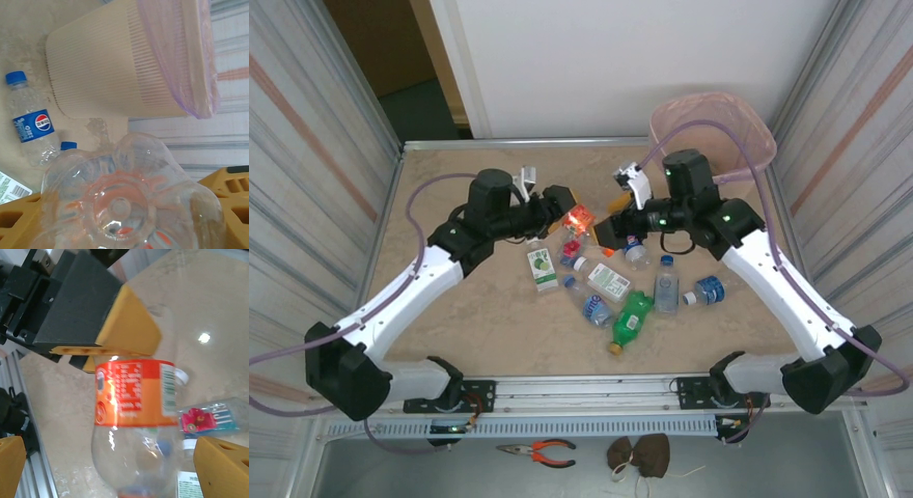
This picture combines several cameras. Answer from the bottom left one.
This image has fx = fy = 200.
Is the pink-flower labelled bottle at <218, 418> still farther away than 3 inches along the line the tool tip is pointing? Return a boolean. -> True
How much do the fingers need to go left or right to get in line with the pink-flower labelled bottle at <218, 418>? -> Right 17.1 centimeters
